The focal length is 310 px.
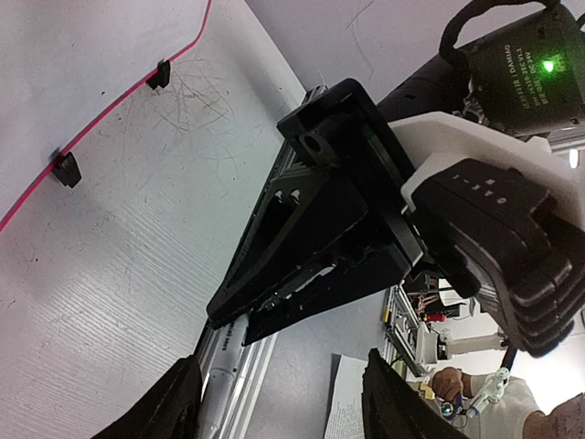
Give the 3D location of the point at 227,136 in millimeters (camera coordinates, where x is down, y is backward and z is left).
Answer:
(-104, -406, 77)

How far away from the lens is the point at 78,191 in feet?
0.760

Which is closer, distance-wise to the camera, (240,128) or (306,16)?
(240,128)

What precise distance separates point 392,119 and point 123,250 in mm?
248

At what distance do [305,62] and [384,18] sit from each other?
192 mm

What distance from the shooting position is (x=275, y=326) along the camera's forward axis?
124mm

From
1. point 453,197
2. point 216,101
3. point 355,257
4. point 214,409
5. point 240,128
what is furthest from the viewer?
point 240,128

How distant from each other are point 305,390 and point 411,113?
1.447ft

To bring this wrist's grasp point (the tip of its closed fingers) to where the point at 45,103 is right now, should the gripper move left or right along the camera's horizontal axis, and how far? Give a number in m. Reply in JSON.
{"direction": "left", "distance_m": 0.157}

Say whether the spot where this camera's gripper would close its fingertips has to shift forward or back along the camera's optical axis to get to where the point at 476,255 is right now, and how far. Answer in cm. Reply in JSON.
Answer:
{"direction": "back", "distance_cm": 3.7}

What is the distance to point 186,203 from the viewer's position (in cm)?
33.2

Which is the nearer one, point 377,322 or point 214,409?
point 214,409

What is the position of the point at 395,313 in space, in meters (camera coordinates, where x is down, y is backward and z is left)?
(0.277, -0.804, -0.309)

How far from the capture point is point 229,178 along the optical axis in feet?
1.303

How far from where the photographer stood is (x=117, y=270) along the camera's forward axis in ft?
0.825

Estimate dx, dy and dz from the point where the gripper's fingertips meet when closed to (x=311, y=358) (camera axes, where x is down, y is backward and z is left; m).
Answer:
(0.178, -0.367, -0.042)

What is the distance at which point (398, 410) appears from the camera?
6.4 centimetres

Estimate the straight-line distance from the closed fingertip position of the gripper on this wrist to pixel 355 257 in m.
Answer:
0.053

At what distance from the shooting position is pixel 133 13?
7.65 inches

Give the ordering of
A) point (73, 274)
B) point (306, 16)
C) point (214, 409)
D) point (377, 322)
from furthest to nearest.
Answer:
point (377, 322) → point (306, 16) → point (73, 274) → point (214, 409)

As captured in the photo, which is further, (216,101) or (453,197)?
(216,101)

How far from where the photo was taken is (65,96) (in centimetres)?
17.1

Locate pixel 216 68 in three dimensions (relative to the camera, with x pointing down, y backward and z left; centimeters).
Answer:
(-21.0, -40.8, 9.9)

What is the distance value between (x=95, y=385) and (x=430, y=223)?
0.279m

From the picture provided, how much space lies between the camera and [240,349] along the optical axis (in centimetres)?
10.8

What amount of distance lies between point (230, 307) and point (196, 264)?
22.4cm

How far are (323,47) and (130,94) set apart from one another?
1.420ft
